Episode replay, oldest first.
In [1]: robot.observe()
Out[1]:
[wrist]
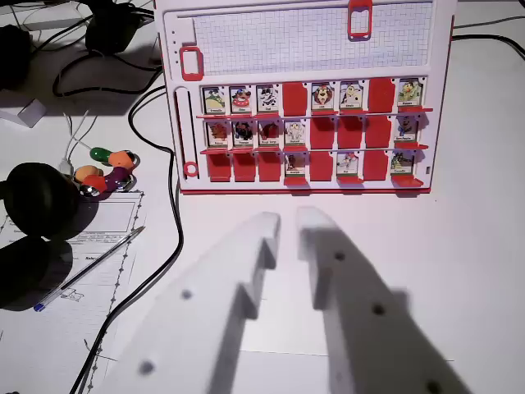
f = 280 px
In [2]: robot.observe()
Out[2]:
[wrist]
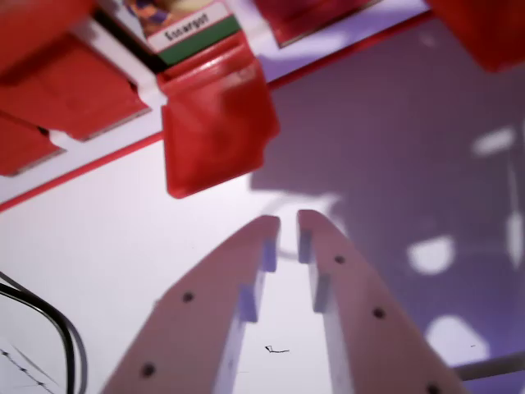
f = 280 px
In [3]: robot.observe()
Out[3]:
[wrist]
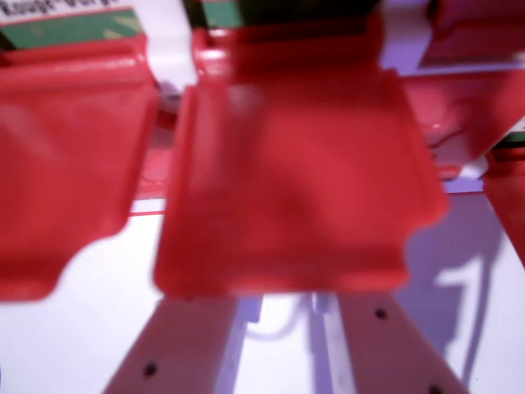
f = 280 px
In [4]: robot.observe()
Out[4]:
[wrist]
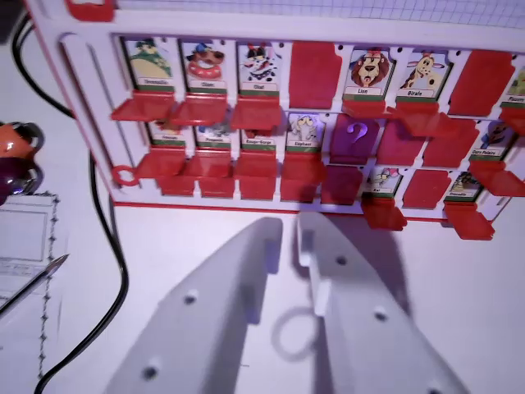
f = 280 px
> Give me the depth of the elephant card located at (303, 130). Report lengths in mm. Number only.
190
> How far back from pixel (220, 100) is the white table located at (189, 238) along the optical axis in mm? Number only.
66
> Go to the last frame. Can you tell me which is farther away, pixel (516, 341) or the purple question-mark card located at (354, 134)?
pixel (516, 341)
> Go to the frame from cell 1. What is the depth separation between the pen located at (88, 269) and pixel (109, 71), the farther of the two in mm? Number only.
159
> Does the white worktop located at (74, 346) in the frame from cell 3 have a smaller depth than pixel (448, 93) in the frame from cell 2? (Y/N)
N.
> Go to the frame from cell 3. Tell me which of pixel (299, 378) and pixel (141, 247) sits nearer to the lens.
pixel (141, 247)
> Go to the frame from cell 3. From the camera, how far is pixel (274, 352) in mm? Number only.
124
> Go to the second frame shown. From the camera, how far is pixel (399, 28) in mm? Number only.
79
